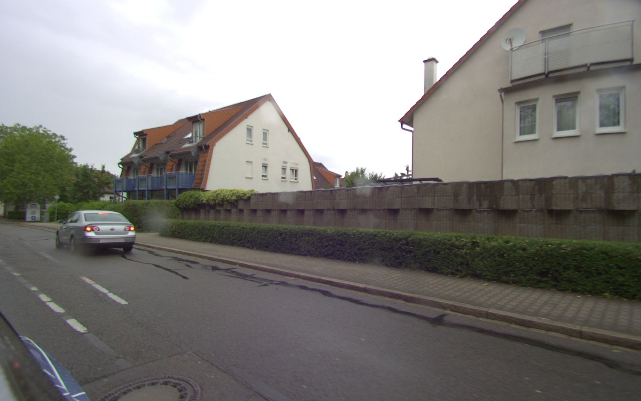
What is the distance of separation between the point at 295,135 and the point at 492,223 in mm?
25834

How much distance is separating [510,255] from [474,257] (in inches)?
26.3

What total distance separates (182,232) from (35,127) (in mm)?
55624

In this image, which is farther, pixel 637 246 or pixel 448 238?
pixel 448 238

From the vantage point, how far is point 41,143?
1869 inches

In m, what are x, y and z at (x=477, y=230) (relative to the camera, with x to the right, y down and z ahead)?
(3.72, 0.70, 7.66)

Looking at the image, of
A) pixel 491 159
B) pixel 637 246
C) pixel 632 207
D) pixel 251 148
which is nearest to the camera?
pixel 637 246

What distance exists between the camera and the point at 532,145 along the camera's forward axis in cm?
1133

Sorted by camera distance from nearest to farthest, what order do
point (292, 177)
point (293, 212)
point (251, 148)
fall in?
point (293, 212) → point (251, 148) → point (292, 177)

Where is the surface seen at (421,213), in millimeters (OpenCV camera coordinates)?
(2791, 350, 8735)

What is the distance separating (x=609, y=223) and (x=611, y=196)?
0.49m

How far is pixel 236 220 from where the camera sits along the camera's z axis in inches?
575

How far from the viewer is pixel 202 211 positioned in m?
16.6

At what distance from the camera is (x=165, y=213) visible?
2118cm

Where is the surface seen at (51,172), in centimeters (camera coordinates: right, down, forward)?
(-4031, -404, 5083)

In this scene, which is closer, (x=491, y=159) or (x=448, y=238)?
(x=448, y=238)

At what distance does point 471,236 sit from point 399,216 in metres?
2.36

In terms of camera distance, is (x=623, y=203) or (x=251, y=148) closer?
(x=623, y=203)

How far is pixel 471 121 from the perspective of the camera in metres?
13.6

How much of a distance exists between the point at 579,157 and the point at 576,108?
62.3 inches

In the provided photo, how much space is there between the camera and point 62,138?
58.0 m

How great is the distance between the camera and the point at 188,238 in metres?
15.5

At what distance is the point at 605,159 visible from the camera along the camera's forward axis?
33.3ft
